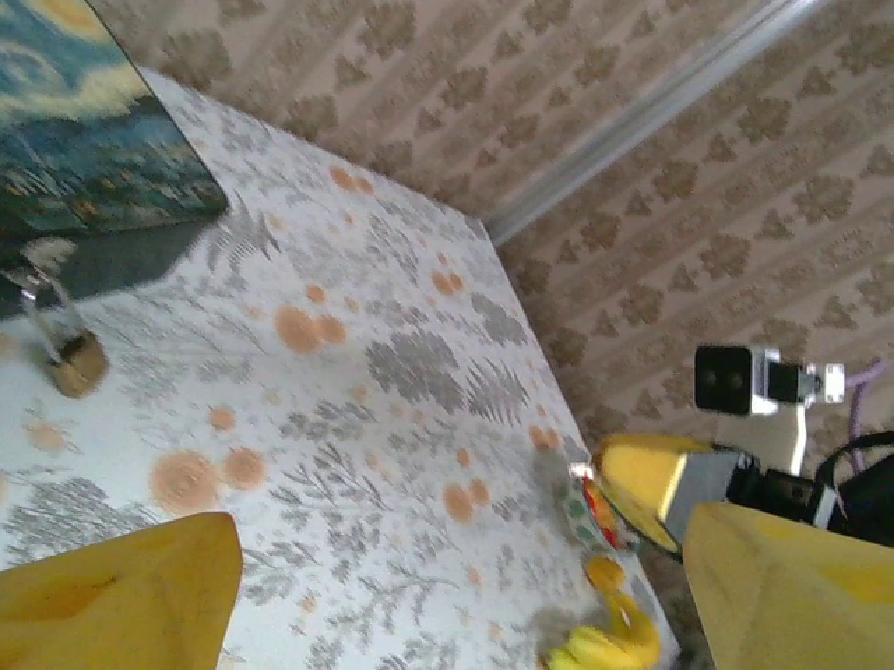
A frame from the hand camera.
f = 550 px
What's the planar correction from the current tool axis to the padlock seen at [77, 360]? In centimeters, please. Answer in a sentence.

The alignment correction needed for the padlock seen at [77, 360] in the end effector's frame is 20.9 centimeters to the left and 7.0 centimeters down.

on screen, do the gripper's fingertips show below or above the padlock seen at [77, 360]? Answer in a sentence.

In the photo, the gripper's fingertips are below the padlock seen at [77, 360].

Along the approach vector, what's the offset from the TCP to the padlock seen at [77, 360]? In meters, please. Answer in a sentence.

Measured along the approach axis, the fingertips are short of the padlock seen at [77, 360] by 0.191 meters.

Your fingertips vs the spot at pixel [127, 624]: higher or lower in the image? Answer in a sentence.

The fingertips are higher in the image.

